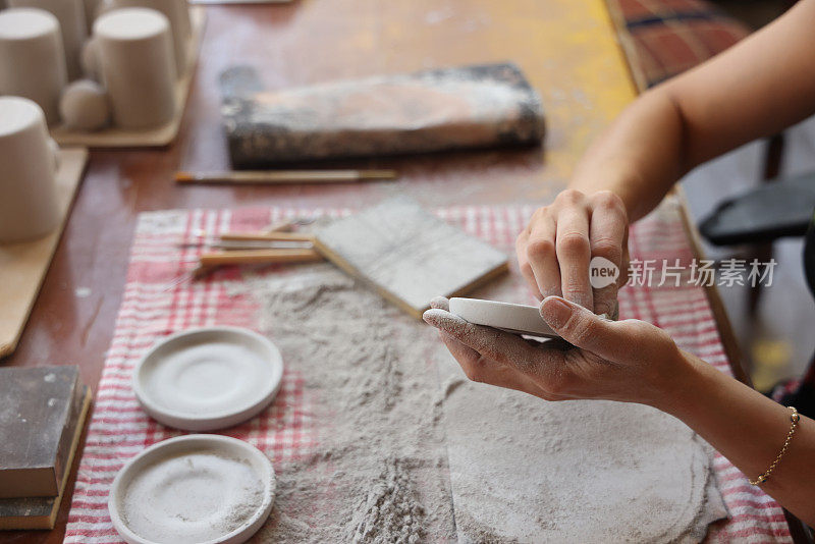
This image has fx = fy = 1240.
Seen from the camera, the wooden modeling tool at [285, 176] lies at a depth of 105.1 centimetres.
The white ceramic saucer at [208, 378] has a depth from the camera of 86.5 centimetres.
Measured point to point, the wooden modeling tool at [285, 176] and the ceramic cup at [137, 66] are 15.9 centimetres apart.
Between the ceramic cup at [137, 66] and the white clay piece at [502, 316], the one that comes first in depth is the white clay piece.
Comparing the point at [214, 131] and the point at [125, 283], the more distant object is the point at [214, 131].
